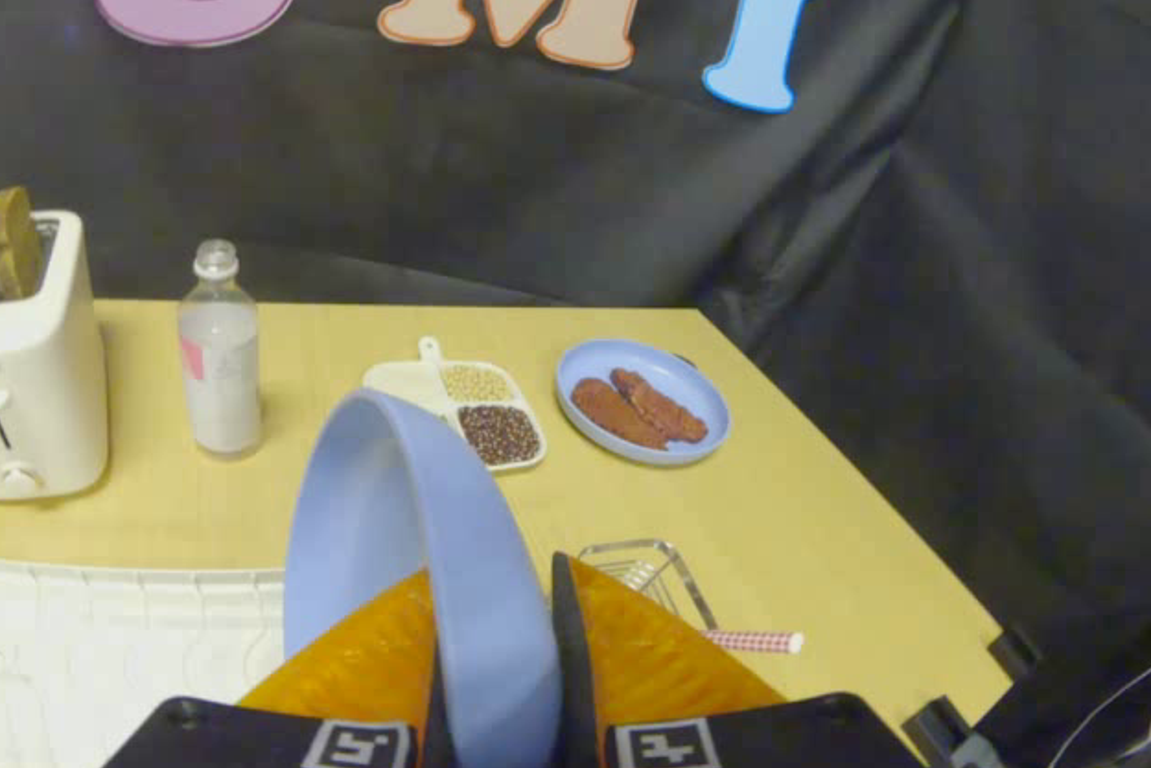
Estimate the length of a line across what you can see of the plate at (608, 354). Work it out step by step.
True span ≈ 20.1 cm
Opposite edges: (556, 375), (728, 432)
Span in the image = √((728 − 556)² + (432 − 375)²) = 181 px
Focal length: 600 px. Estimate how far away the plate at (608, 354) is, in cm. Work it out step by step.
Distance = focal length × true span ÷ span in the image = 600 × 20.1 ÷ 181 = 66.6 cm
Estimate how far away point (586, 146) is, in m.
0.82
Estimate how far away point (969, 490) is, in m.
0.83
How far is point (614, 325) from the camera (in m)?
0.82
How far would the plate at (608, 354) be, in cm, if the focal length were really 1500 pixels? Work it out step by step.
Distance = focal length × true span ÷ span in the image = 1500 × 20.1 ÷ 181 = 166.6 cm
